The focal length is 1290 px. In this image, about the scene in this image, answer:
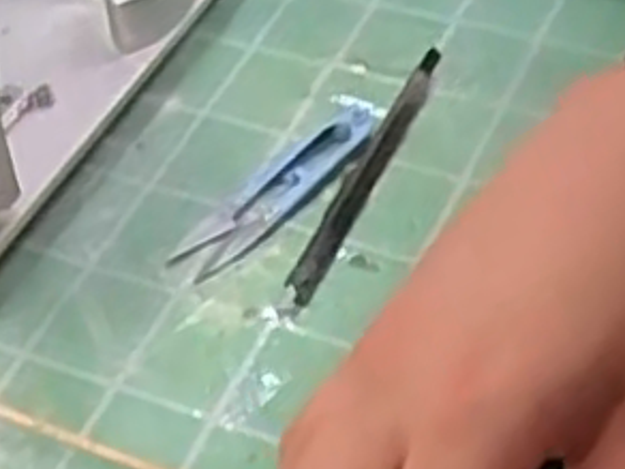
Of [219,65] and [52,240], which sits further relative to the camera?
[219,65]

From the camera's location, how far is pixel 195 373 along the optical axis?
0.449 metres

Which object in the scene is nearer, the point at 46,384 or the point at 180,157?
the point at 46,384

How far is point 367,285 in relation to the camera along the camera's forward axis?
0.482 meters

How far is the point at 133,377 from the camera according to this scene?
448mm

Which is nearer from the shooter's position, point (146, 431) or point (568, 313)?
point (568, 313)

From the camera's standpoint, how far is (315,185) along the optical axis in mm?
511

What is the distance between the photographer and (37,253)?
1.622ft

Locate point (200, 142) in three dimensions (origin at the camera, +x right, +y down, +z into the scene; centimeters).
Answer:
(-4.7, -3.8, 54.1)

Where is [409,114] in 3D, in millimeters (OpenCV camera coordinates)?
(40, -49, 539)

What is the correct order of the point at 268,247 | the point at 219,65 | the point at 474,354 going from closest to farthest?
the point at 474,354, the point at 268,247, the point at 219,65

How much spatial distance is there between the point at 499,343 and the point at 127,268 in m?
0.221

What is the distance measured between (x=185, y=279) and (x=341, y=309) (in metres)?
0.060

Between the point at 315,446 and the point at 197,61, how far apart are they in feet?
0.936

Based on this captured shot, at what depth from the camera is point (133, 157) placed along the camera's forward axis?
53.3 centimetres

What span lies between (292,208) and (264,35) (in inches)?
4.54

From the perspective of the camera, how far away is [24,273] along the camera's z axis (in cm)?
48.7

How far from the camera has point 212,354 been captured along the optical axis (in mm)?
456

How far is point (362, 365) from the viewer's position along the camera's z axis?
322 mm

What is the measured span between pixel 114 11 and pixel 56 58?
0.031 meters

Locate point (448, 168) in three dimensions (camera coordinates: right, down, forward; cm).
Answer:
(5.4, -2.6, 52.3)

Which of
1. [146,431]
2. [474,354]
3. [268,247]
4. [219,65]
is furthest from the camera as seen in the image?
[219,65]

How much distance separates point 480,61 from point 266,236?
13.7 centimetres
